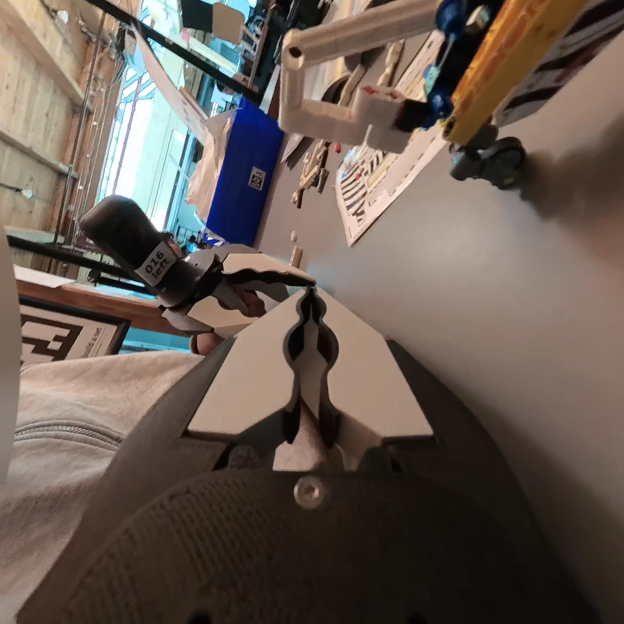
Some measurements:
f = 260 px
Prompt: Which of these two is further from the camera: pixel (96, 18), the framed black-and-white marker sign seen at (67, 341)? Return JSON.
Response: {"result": "pixel (96, 18)"}

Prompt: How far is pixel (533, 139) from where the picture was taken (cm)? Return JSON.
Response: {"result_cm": 9.9}

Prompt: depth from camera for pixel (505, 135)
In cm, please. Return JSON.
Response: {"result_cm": 11.0}

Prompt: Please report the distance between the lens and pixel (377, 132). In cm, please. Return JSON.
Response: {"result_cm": 9.1}

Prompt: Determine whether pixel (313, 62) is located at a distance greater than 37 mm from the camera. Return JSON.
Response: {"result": true}

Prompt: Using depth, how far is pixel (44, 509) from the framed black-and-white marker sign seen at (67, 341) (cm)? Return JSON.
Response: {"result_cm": 58.3}

